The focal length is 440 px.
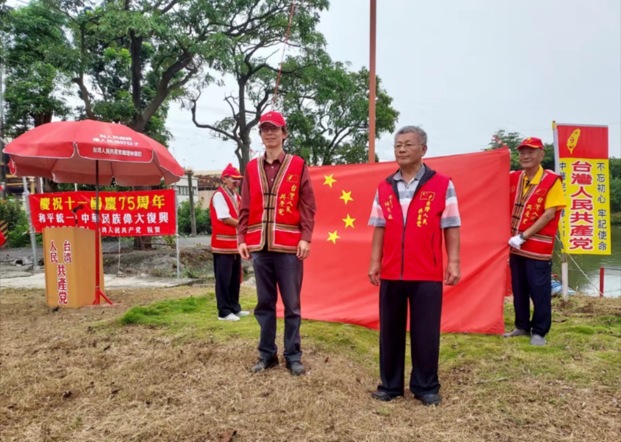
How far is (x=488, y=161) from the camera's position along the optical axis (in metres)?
3.91

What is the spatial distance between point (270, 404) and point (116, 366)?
4.71 ft

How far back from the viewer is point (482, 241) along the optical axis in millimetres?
3928

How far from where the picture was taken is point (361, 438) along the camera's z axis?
7.01ft

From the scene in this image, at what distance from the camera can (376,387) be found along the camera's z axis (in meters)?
2.90

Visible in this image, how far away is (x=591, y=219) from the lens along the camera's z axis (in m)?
5.61

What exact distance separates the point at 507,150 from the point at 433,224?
72.1 inches

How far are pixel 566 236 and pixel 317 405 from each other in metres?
4.54

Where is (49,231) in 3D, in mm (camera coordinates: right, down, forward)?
(-3207, 128, 5414)

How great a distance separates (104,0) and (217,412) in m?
10.3

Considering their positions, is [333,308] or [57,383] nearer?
[57,383]

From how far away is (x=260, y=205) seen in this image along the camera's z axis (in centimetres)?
296

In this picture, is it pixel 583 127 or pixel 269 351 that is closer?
pixel 269 351

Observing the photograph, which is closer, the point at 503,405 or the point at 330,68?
the point at 503,405

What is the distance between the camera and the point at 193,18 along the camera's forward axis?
35.3 feet

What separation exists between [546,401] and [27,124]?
43.7 feet

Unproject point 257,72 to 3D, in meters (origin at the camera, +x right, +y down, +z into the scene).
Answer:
(-2.03, -5.66, 16.78)

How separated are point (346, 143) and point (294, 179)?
1825cm

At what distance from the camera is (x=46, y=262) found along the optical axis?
5.40 meters

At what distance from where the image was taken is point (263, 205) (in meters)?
2.95

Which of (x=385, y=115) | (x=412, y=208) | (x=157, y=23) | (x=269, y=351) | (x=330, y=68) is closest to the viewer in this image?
(x=412, y=208)

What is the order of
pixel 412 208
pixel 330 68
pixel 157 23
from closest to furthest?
pixel 412 208 → pixel 157 23 → pixel 330 68

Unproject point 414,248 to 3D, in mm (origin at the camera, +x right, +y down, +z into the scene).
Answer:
(582, 157, 2477)
